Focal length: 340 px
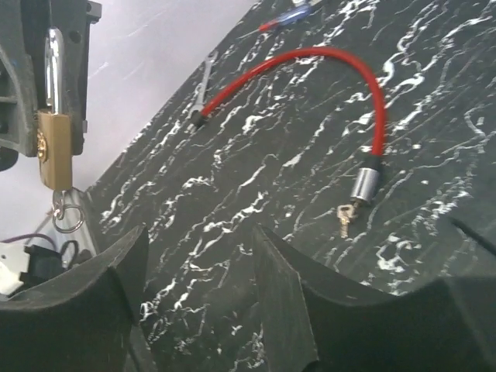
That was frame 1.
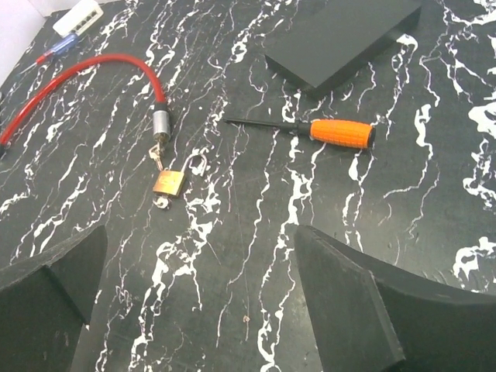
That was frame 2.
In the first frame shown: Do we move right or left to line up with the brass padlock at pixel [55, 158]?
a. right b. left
b

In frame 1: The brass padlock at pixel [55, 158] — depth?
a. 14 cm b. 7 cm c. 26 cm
a

